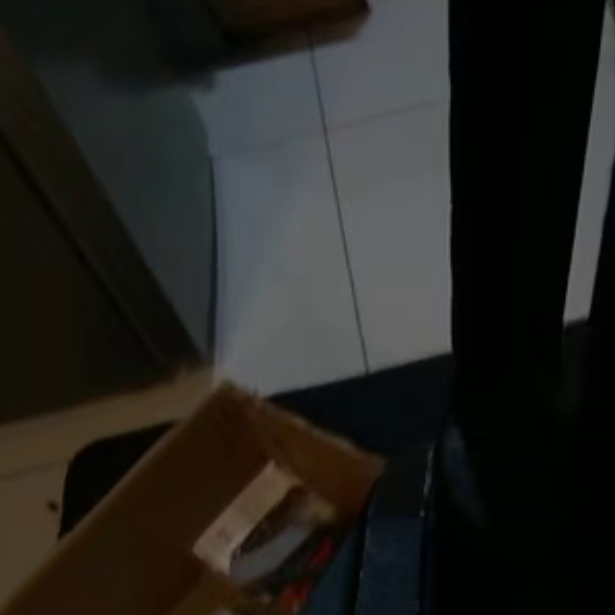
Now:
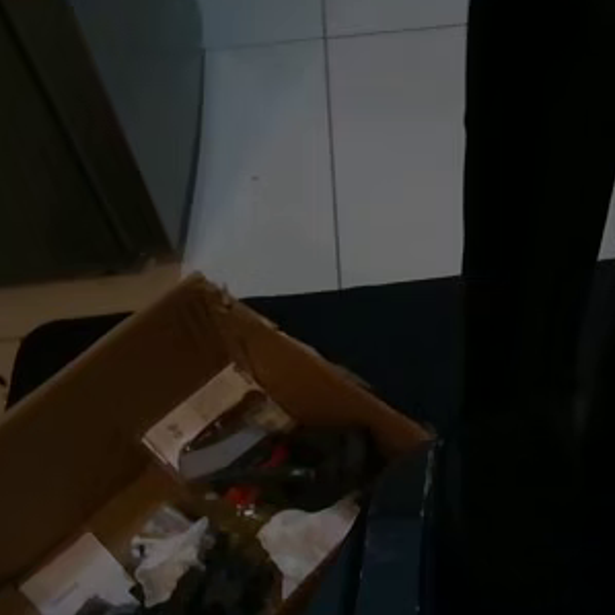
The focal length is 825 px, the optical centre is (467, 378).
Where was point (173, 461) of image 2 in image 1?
[225, 567]
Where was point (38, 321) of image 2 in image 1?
[82, 443]
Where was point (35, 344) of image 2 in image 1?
[82, 466]
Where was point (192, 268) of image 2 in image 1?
[222, 374]
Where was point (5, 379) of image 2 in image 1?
[56, 504]
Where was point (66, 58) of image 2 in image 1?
[81, 194]
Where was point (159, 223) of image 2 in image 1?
[185, 332]
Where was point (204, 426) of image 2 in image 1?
[252, 528]
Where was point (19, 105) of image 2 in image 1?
[42, 243]
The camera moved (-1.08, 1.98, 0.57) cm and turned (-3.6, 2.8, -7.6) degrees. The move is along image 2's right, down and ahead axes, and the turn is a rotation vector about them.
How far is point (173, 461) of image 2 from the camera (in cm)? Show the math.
In image 1: (225, 567)
Lens distortion: small
Corrected for the turn = (225, 567) rotated by (3.6, -2.8, 7.6) degrees = (164, 480)
Shift in y = 480 - 461 = 19 px
Pixels from centre = 480 - 378 = 102 px
Depth = (focal length * move down - pixels from centre * move ahead) / shift = (825 * 1.98 - 102 * 0.57) / 19 = (1633.5 - 58.14) / 19 = 1575.36 / 19 = 82.9 cm
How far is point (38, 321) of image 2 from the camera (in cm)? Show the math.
In image 1: (82, 443)
Lens distortion: small
Corrected for the turn = (82, 443) rotated by (3.6, -2.8, 7.6) degrees = (30, 337)
Shift in y = 337 - 321 = 16 px
Pixels from centre = 337 - 378 = -41 px
Depth = (focal length * move down - pixels from centre * move ahead) / shift = (825 * 1.98 - (-41) * 0.57) / 16 = (1633.5 - (-23.37)) / 16 = 1656.87 / 16 = 103.6 cm
